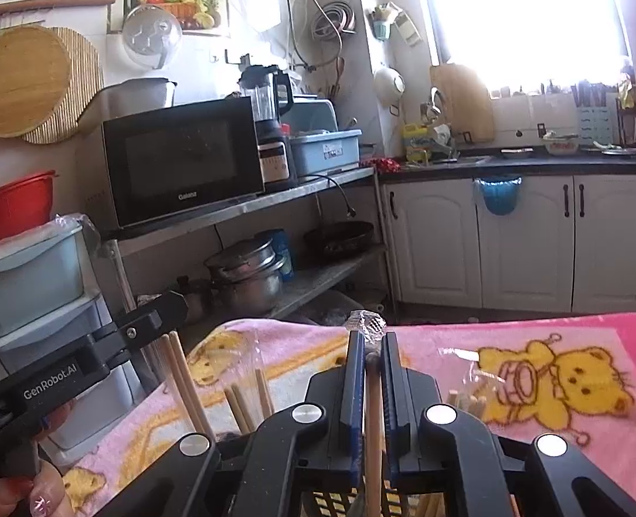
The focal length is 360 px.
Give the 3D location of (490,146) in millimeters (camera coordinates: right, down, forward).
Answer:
(915, -611, 1710)

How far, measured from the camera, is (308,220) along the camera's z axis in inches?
69.74

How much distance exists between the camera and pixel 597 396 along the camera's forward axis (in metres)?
0.30

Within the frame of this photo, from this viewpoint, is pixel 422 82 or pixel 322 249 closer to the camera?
pixel 322 249

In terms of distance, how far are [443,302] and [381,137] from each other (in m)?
0.90

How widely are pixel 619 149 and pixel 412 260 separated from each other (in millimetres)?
1116

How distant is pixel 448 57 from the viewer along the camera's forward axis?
1.77m

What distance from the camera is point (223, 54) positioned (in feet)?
4.35

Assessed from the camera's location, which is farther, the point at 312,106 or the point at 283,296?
the point at 312,106

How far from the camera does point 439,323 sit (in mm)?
1571

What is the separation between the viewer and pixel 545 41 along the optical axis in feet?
4.57

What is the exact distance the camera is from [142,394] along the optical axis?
0.84 m

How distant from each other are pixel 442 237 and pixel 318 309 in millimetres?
618

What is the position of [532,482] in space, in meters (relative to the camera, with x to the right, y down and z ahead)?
(0.042, 0.047, 0.054)

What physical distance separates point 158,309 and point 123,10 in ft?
4.46

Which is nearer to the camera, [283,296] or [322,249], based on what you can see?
[283,296]

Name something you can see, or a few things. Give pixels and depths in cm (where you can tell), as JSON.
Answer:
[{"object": "white cabinets", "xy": [527, 244], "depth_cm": 126.1}, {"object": "microwave", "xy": [181, 159], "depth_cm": 80.4}, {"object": "single wooden stick", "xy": [373, 479]}, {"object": "pink teddy-bear blanket", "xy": [580, 397], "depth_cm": 31.4}]

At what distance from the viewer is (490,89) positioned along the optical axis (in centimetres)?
166.7
